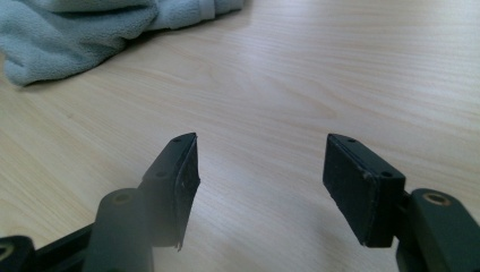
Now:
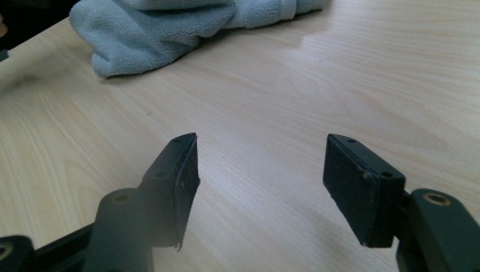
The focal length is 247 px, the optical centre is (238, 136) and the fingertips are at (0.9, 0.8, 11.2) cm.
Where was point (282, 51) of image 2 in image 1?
[204, 47]
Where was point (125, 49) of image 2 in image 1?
[41, 53]
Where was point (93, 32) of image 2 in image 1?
[2, 36]
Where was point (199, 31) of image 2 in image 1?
[121, 32]
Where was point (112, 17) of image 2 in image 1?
[24, 20]
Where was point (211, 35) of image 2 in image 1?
[135, 37]
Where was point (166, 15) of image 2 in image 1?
[85, 17]
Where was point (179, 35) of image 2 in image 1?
[99, 36]
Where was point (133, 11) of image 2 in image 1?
[47, 14]
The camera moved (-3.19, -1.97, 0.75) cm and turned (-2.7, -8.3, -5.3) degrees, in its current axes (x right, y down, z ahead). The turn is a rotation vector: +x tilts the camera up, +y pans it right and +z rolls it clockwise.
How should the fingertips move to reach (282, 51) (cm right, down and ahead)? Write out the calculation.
Match in image 1: (204, 47)
Lens distortion: small
With the camera's turn undone = (204, 47) rotated by (2.7, 8.3, 5.3) degrees = (249, 33)
Shift in x = 249 - 282 = -33 px
Pixels from centre = 249 - 238 = 11 px
Depth = (focal length * move right - pixels from centre * move ahead) / shift = (247 * (-3.19) - 11 * 0.75) / (-33) = (-787.93 - 8.25) / (-33) = -796.18 / (-33) = 24.1 cm
Right of the camera = (x - centre x) * depth / focal length = (282 - 238) * 24.1 / 247 = 4.3 cm
Down from the camera = (y - centre y) * depth / focal length = (51 - 136) * 24.1 / 247 = -8.3 cm
From the fingertips = (right, down, depth) - fingertips = (4.3, -8.3, 24.1) - (0.9, 0.8, 11.2) = (3.4, -9.1, 12.9) cm
If I closed now, would that point be between the fingertips? no
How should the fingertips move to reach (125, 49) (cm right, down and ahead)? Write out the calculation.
Match in image 1: (41, 53)
Lens distortion: small
With the camera's turn undone = (41, 53) rotated by (2.7, 8.3, 5.3) degrees = (99, 33)
Shift in x = 99 - 125 = -26 px
Pixels from centre = 99 - 238 = -139 px
Depth = (focal length * move right - pixels from centre * move ahead) / shift = (247 * (-3.19) - (-139) * 0.75) / (-26) = (-787.93 - (-104.25)) / (-26) = -683.68 / (-26) = 26.3 cm
Right of the camera: about -12.3 cm
Down from the camera: about -9.4 cm
From the fingertips = (right, down, depth) - fingertips = (-12.3, -9.4, 26.3) - (0.9, 0.8, 11.2) = (-13.2, -10.2, 15.1) cm
If I closed now, would that point be between the fingertips? no
